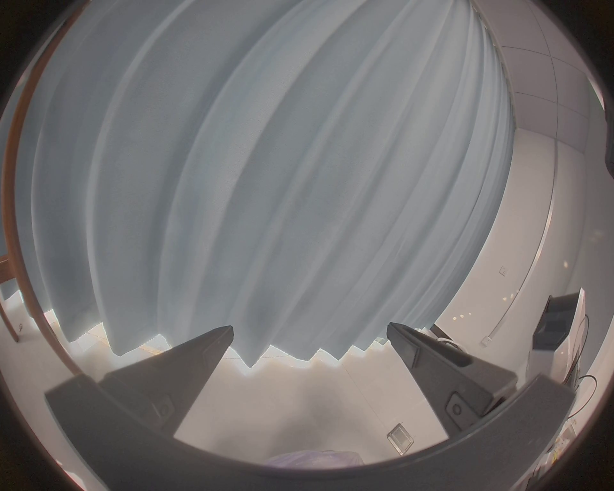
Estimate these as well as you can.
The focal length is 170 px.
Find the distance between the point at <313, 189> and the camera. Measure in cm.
31.6 centimetres.
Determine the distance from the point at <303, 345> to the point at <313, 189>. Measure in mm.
517 millimetres.
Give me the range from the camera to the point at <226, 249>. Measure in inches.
11.3 inches.
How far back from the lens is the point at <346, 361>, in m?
0.680 metres.
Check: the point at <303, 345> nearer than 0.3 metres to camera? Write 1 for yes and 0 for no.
0
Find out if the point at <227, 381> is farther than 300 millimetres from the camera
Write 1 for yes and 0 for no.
1
